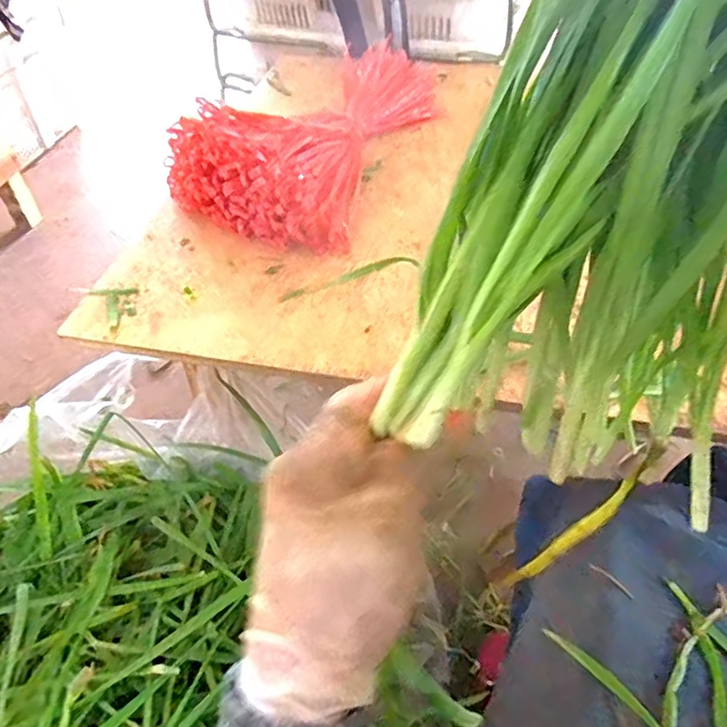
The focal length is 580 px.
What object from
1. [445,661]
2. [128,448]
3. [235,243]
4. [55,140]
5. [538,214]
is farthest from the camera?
[55,140]

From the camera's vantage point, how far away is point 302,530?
18.0 cm

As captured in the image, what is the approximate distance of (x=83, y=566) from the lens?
1.643ft

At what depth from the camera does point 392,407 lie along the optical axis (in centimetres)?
20.4

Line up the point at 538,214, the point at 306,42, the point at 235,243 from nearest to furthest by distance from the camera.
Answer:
the point at 538,214
the point at 235,243
the point at 306,42

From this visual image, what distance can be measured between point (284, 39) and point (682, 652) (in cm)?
94.7

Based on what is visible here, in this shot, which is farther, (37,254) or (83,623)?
(37,254)

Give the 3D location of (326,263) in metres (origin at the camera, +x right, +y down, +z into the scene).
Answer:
(-0.034, -0.091, 0.528)

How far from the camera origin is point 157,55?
1862 millimetres

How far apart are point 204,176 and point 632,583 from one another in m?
0.49

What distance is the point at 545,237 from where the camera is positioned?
176 mm

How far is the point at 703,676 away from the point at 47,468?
52.6 cm

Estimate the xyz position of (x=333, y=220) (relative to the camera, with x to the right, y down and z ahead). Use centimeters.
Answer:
(-2.8, -13.3, 54.0)

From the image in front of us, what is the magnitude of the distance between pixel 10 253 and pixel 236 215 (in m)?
1.21

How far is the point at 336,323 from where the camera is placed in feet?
1.56

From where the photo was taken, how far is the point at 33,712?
0.38 meters

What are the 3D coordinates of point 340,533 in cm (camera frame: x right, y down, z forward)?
(-0.7, 5.3, 18.0)

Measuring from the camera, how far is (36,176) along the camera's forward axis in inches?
68.27

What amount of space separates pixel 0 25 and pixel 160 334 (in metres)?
1.51

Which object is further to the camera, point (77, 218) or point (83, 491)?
point (77, 218)

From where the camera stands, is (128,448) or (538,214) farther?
(128,448)

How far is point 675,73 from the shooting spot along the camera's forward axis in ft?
0.61

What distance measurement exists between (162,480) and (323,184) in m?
0.31
